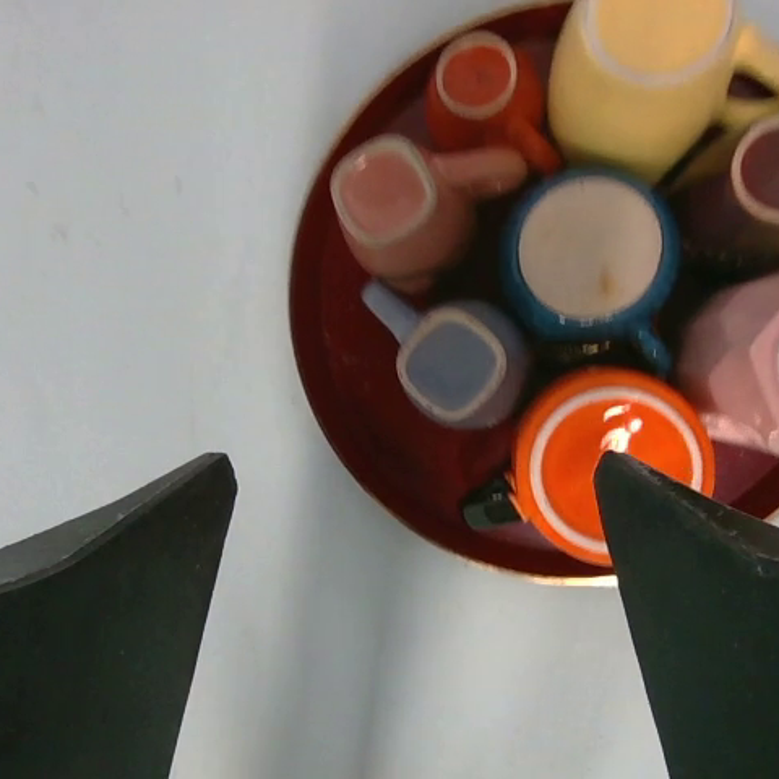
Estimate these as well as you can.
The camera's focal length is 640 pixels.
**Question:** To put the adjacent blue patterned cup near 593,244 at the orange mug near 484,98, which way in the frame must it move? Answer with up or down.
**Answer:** Up

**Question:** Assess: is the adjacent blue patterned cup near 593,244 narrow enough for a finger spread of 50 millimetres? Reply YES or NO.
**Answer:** NO

